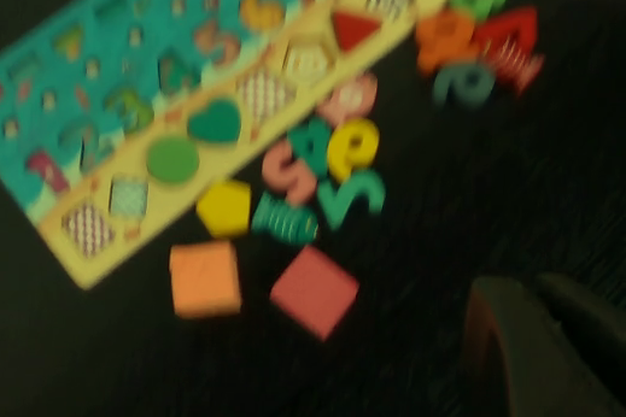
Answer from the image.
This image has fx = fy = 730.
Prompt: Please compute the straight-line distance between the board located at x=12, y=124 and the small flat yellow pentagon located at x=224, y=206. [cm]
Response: 16.6 cm

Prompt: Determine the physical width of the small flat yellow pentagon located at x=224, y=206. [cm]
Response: 3.5 cm

